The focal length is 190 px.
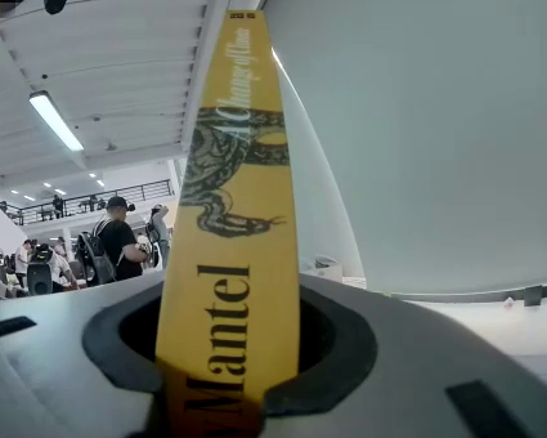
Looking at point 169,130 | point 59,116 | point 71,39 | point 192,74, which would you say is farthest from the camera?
point 169,130

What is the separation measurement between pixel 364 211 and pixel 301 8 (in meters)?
1.218

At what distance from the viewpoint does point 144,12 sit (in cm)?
75.0

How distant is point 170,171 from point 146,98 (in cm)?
256.3

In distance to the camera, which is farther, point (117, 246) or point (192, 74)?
point (192, 74)

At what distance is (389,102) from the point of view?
707 mm

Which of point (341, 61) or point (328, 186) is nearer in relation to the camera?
point (341, 61)

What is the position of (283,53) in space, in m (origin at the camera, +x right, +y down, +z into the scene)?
(0.120, -1.070, 1.011)

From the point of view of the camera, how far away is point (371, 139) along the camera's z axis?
33.37 inches

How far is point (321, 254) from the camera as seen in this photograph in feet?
4.751

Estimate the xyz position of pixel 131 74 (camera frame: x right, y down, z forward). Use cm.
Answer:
(-140.9, -145.3, 128.4)

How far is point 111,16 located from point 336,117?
6.003 feet

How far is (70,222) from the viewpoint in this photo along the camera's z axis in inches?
127.51

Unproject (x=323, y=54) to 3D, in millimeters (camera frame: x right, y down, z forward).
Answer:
(315, -848, 823)

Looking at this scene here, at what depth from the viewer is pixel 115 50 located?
0.936 m

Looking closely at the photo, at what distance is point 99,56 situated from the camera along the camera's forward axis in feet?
2.926

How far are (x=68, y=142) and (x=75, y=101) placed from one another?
1.702 ft

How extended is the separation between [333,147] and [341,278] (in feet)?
2.864

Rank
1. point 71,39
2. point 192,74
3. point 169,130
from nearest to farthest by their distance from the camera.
point 71,39 < point 192,74 < point 169,130

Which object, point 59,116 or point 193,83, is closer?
point 59,116

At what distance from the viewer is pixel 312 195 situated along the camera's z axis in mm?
1321

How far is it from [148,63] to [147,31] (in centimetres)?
39.4

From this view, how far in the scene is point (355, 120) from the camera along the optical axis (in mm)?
869
